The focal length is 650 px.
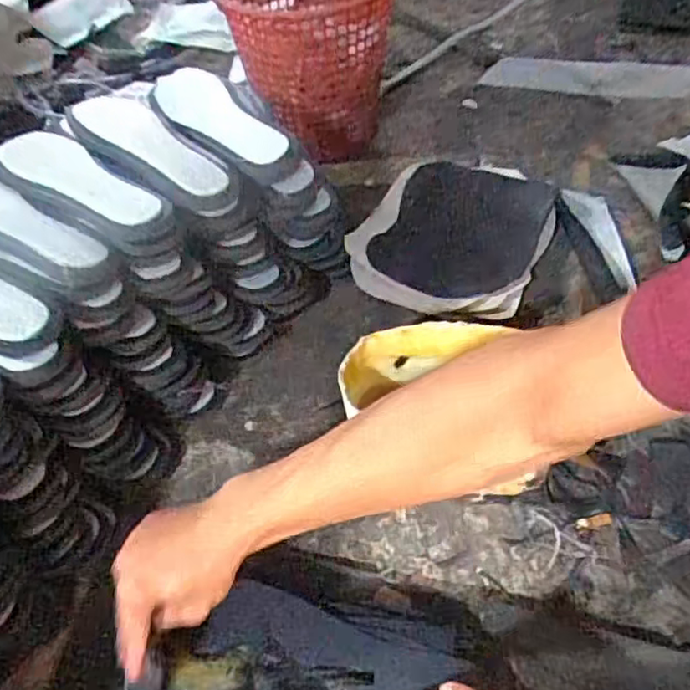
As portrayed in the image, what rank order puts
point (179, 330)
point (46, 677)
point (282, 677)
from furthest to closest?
1. point (179, 330)
2. point (46, 677)
3. point (282, 677)

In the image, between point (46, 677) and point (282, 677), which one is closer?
point (282, 677)

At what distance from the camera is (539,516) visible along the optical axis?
617mm

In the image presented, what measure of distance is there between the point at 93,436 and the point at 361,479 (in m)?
0.30

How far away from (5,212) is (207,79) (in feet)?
1.06

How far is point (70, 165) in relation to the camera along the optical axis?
64.5 centimetres

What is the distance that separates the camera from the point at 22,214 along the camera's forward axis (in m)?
0.59

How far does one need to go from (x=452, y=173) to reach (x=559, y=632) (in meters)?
0.64

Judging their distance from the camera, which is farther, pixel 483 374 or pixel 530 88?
pixel 530 88

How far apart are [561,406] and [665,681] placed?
0.33m

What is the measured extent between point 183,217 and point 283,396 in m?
0.23

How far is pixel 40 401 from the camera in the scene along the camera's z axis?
537 mm

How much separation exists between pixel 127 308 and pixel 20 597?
10.53 inches

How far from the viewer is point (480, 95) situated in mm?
1124

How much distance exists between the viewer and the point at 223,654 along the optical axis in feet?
1.63

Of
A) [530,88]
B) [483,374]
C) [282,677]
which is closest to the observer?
[483,374]

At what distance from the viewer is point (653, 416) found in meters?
0.31

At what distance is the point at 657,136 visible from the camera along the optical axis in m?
1.01

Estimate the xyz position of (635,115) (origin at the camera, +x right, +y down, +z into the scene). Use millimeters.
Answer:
(456, -359, 1053)

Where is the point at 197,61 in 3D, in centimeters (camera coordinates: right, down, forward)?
(-29.6, -56.5, 134.2)

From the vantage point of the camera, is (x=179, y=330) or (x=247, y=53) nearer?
(x=179, y=330)

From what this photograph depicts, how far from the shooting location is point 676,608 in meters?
0.55

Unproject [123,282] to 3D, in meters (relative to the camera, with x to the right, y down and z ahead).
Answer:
(-0.199, -0.055, 0.585)
